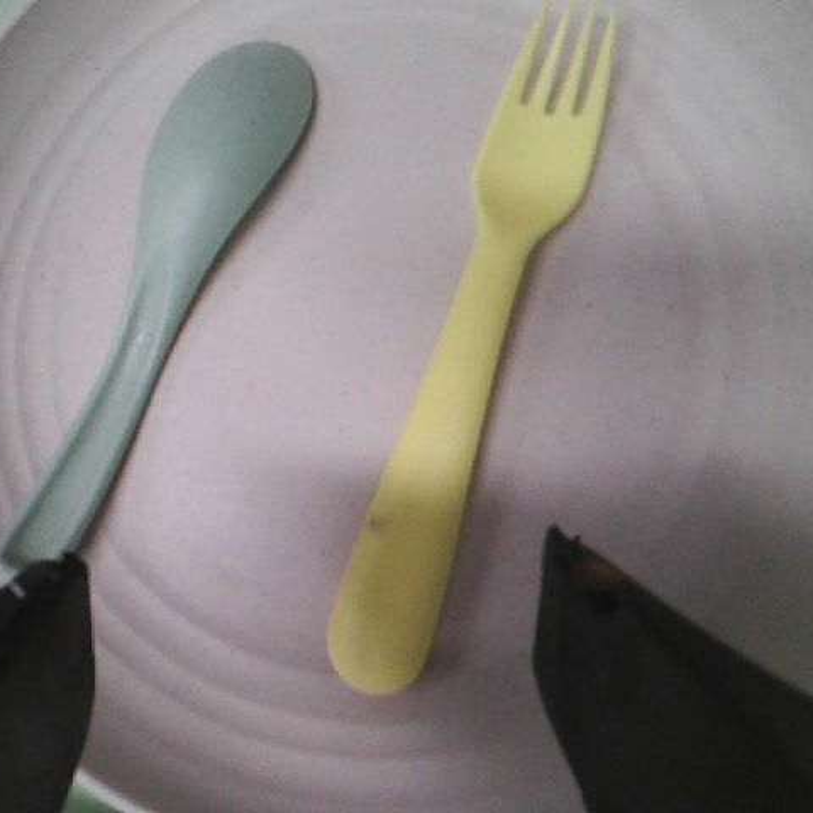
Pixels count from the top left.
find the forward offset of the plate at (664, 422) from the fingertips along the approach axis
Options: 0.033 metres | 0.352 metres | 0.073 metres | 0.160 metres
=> 0.073 metres
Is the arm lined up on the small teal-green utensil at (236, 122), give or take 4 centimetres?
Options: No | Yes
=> No
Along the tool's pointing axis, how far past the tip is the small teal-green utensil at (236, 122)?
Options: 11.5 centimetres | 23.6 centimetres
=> 11.5 centimetres
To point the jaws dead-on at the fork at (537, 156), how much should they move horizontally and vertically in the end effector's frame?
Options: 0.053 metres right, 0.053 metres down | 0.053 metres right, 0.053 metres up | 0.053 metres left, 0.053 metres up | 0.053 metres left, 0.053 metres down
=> 0.053 metres right, 0.053 metres up
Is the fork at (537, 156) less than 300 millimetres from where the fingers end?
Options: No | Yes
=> Yes
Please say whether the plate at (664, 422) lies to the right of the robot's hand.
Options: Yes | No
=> Yes
